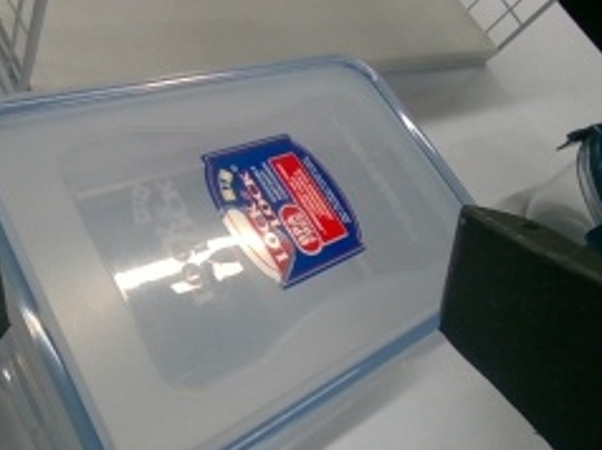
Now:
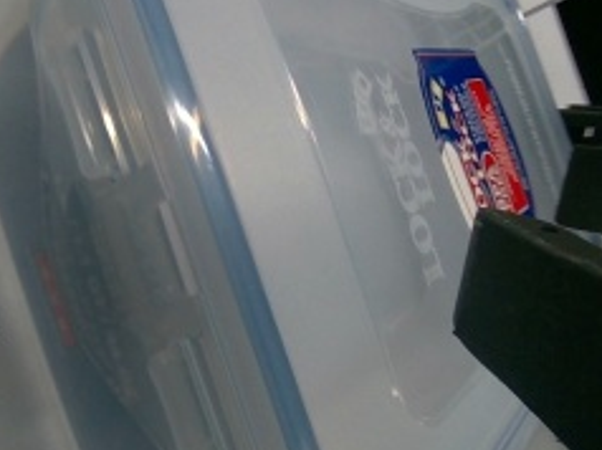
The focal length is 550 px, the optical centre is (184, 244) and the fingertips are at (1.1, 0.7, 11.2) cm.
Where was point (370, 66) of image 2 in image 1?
[152, 180]
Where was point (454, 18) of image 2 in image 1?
[268, 117]
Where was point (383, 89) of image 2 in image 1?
[162, 191]
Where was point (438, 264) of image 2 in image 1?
[211, 290]
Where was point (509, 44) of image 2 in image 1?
[354, 113]
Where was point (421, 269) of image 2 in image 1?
[193, 297]
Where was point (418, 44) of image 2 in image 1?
[211, 149]
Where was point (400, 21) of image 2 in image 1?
[193, 139]
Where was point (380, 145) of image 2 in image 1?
[155, 227]
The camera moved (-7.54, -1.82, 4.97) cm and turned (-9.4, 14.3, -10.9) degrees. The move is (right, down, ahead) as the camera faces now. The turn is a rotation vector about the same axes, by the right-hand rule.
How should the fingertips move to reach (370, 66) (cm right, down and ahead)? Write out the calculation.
Same point in image 1: (152, 180)
Lens distortion: small
Corrected for the turn = (152, 180) rotated by (9.4, -14.3, 10.9) degrees = (29, 62)
Shift in x = 29 - 370 = -341 px
Pixels from centre = 29 - 184 = -155 px
Depth = (focal length * move right - pixels from centre * move ahead) / shift = (550 * (-7.54) - (-155) * 4.97) / (-341) = (-4147 - (-770.35)) / (-341) = -3376.65 / (-341) = 9.9 cm
Right of the camera = (x - centre x) * depth / focal length = (370 - 184) * 9.9 / 550 = 3.3 cm
Down from the camera = (y - centre y) * depth / focal length = (66 - 244) * 9.9 / 550 = -3.2 cm
From the fingertips = (right, down, depth) - fingertips = (3.3, -3.2, 9.9) - (1.1, 0.7, 11.2) = (2.2, -3.9, -1.3) cm
Between the fingers? no
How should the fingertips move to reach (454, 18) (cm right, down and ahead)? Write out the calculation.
Same point in image 1: (268, 117)
Lens distortion: small
Corrected for the turn = (268, 117) rotated by (9.4, -14.3, 10.9) degrees = (163, 26)
Shift in x = 163 - 454 = -291 px
Pixels from centre = 163 - 184 = -21 px
Depth = (focal length * move right - pixels from centre * move ahead) / shift = (550 * (-7.54) - (-21) * 4.97) / (-291) = (-4147 - (-104.37)) / (-291) = -4042.63 / (-291) = 13.9 cm
Right of the camera = (x - centre x) * depth / focal length = (454 - 184) * 13.9 / 550 = 6.8 cm
Down from the camera = (y - centre y) * depth / focal length = (18 - 244) * 13.9 / 550 = -5.7 cm
From the fingertips = (right, down, depth) - fingertips = (6.8, -5.7, 13.9) - (1.1, 0.7, 11.2) = (5.7, -6.4, 2.7) cm
Between the fingers? no
